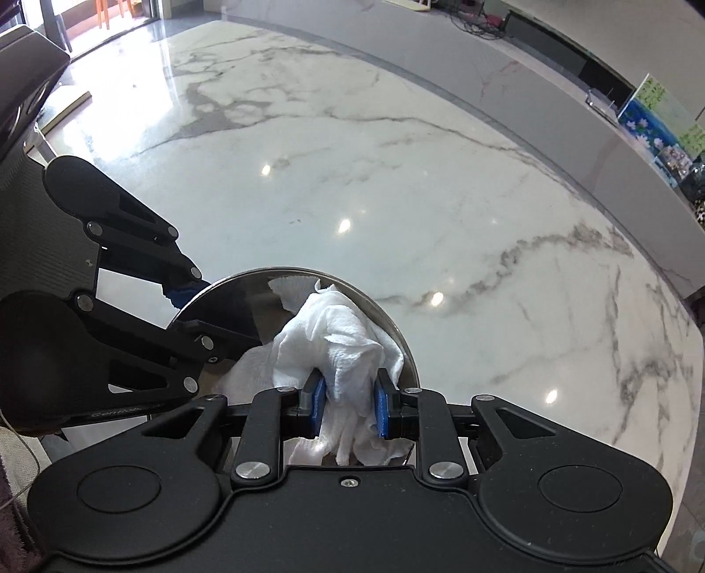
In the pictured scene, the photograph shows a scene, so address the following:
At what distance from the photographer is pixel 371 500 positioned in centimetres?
5.0

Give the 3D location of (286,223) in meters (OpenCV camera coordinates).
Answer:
(-0.053, -0.062, 0.270)

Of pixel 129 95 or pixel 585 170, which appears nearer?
pixel 129 95

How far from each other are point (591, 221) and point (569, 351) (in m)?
0.21

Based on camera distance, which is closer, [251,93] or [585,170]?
[251,93]

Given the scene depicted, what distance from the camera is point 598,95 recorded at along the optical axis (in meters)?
0.95

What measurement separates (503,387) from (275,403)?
0.678 feet

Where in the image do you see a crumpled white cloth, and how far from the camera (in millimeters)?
(335, 340), 122 millimeters

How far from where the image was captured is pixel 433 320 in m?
0.25

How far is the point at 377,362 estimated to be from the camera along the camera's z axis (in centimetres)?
12.4

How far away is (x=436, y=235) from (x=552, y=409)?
0.19 metres

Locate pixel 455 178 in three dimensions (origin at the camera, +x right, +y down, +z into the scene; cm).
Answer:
(11.5, -12.8, 32.8)

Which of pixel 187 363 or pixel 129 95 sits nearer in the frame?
pixel 187 363

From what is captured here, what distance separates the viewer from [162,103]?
0.34m

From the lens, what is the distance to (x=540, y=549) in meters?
0.03

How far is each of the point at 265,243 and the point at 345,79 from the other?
31.0 centimetres

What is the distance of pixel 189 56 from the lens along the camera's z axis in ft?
1.34

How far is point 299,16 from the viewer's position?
1283 mm
